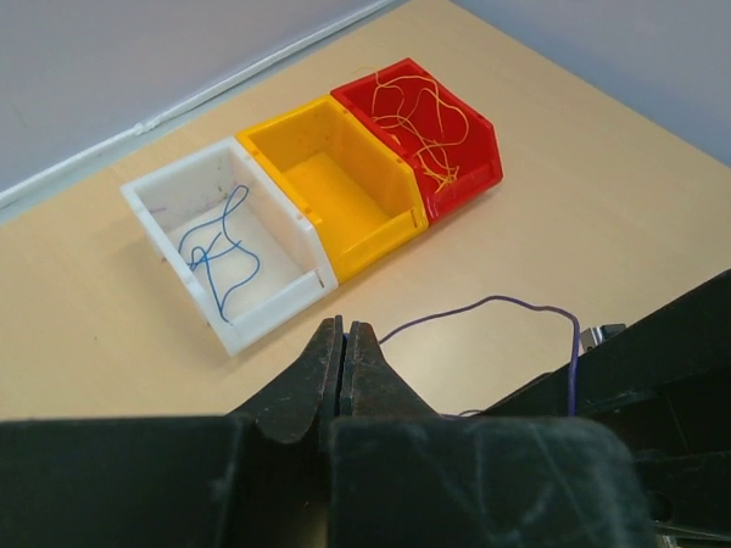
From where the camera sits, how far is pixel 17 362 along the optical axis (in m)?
0.417

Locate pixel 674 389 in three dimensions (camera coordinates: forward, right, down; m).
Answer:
(0.124, 0.081, 0.030)

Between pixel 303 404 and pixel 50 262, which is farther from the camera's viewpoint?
pixel 50 262

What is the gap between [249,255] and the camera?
1.616 ft

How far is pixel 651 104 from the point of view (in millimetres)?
686

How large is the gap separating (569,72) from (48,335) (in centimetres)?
76.2

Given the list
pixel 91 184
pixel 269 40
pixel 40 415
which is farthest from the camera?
pixel 269 40

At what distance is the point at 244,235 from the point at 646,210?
1.596ft

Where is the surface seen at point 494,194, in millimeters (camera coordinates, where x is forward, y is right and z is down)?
(577, 156, -97)

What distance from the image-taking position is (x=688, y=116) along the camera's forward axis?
0.663 meters

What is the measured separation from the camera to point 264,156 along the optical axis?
0.512 meters

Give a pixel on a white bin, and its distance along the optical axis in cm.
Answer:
(278, 312), 43.0 cm

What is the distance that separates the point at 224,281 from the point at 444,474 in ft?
1.529

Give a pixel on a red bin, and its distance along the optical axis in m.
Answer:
[461,186], 0.521 m

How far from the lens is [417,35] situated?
2.390 ft

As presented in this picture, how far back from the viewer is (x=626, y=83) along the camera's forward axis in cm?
69.2

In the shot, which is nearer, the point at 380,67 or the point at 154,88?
the point at 154,88

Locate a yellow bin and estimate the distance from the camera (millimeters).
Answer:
[375,241], 474 millimeters

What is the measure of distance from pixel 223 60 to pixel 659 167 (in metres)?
0.592

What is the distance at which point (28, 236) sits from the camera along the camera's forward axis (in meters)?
0.482
